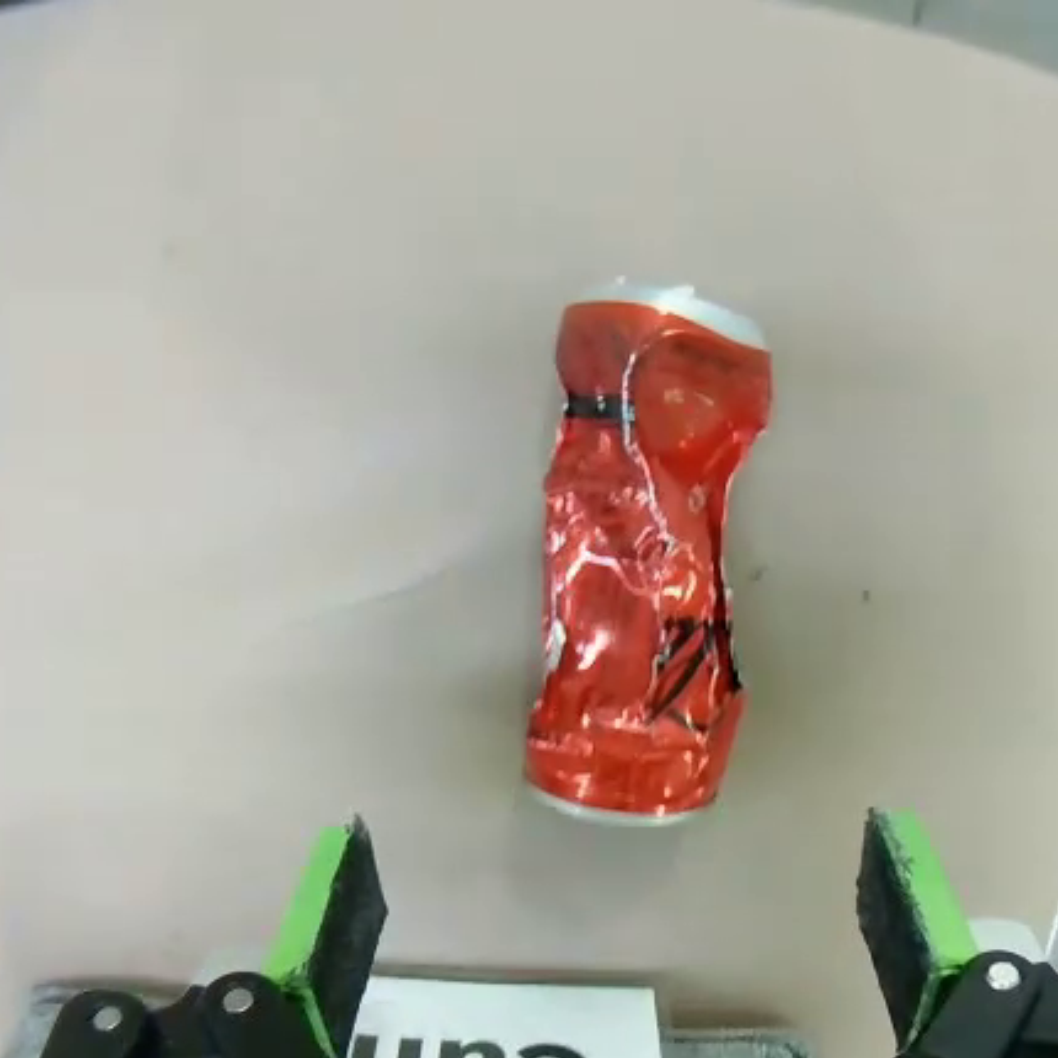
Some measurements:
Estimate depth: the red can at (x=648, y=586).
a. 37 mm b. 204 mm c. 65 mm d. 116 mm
b

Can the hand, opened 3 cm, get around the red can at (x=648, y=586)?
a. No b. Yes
a

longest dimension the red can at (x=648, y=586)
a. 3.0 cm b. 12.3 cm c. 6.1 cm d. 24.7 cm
b

